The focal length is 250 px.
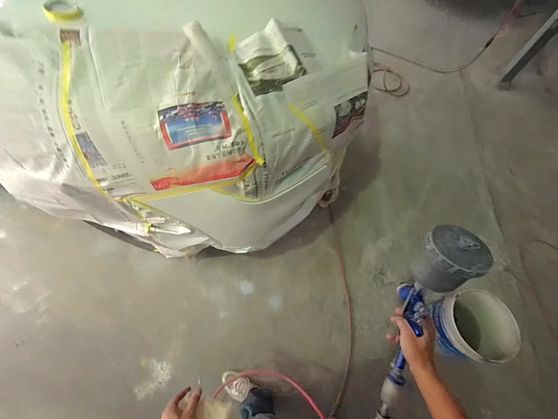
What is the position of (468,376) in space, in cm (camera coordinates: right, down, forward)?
(101.5, 89.3, 131.8)

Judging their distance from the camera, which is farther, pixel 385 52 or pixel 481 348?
pixel 385 52

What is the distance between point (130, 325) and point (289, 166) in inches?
48.17

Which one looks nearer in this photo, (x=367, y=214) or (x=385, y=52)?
(x=367, y=214)

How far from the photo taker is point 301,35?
81.5 centimetres

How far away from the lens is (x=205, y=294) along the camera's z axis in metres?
1.40

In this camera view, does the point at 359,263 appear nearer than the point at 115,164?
No

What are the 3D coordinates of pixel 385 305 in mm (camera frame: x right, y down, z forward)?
(605, 543, 1398)

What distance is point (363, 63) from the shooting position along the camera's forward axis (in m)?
0.80

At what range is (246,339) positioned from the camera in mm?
1274

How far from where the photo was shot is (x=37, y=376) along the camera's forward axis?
118.0 cm

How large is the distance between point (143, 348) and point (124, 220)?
69.8cm

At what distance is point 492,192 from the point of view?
67.32 inches

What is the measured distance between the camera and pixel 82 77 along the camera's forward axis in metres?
0.64

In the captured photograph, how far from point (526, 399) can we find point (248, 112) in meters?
1.79

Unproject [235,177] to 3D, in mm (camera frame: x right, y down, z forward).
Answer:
(-128, -95, 727)

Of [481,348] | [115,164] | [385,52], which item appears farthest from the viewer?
[385,52]

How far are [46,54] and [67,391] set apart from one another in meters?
1.42

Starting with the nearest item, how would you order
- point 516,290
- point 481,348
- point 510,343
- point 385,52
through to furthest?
point 510,343 → point 481,348 → point 516,290 → point 385,52

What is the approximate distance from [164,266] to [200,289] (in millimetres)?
273

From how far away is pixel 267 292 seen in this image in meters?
1.40

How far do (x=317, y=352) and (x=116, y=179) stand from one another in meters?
1.19

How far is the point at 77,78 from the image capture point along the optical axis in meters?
0.64
